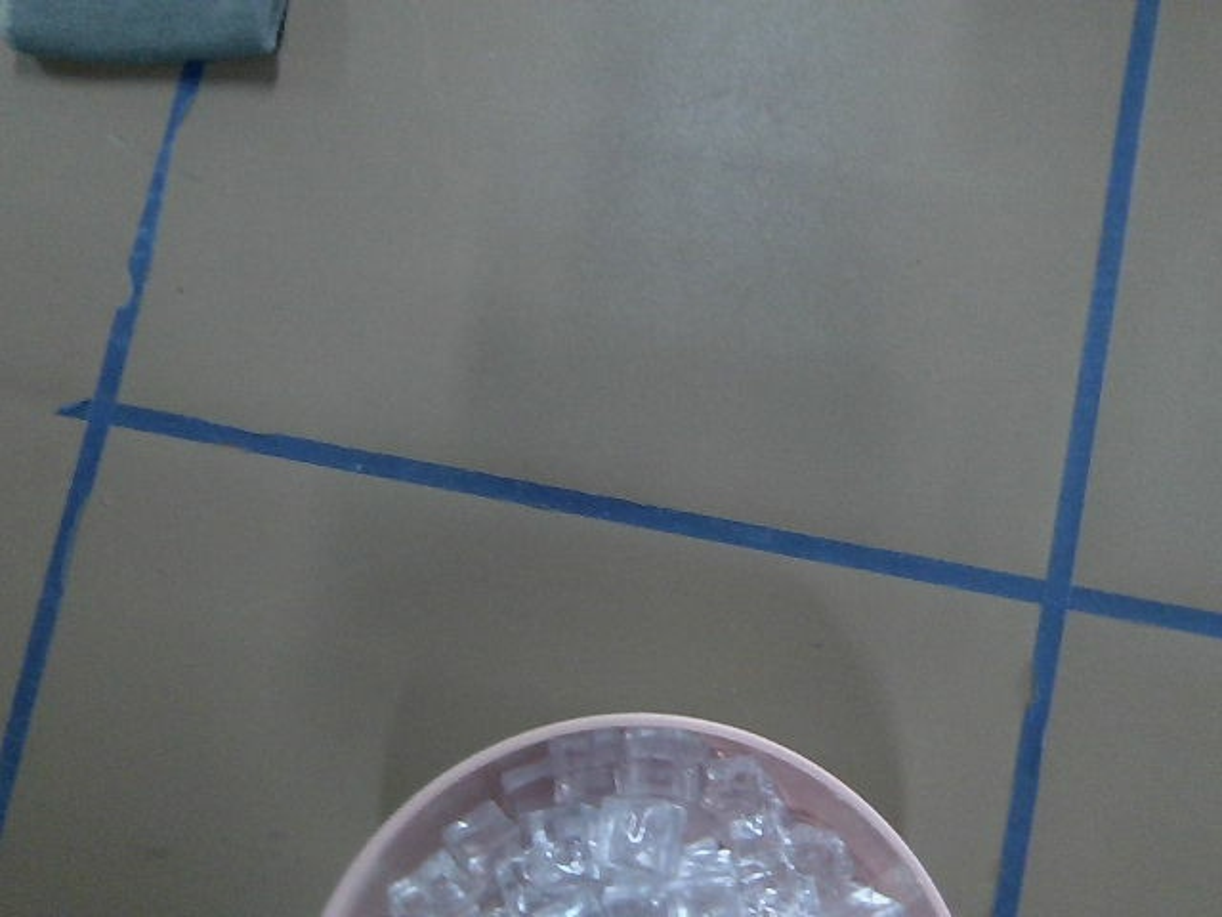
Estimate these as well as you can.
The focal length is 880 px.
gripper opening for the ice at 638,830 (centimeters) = 2.7
